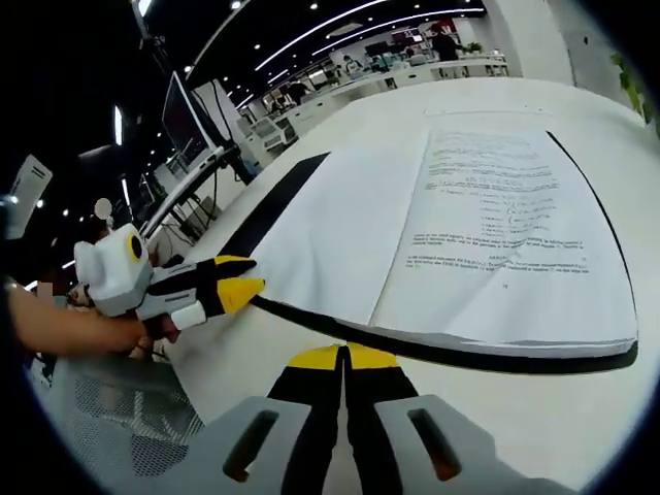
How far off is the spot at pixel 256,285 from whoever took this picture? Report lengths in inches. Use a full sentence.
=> The spot at pixel 256,285 appears at a camera distance of 7.7 inches.
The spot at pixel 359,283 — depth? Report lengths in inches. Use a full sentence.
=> From the lens, the spot at pixel 359,283 is about 5.8 inches away.
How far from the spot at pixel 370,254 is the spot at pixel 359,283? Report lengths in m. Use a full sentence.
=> As the crow flies, the spot at pixel 359,283 to the spot at pixel 370,254 is 0.026 metres.
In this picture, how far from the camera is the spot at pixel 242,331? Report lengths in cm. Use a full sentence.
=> Relative to the camera, the spot at pixel 242,331 sits at a depth of 17.9 centimetres.
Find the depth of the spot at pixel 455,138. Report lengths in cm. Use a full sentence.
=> The spot at pixel 455,138 is at a depth of 22.1 centimetres.
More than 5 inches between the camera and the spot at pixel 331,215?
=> Yes
